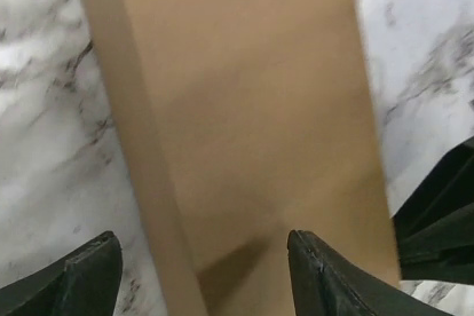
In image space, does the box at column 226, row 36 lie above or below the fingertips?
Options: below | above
above
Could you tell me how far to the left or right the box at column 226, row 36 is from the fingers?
0.008 m to the right
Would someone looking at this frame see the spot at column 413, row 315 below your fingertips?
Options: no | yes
yes
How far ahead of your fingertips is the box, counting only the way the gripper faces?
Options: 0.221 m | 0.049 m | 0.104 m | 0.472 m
0.049 m
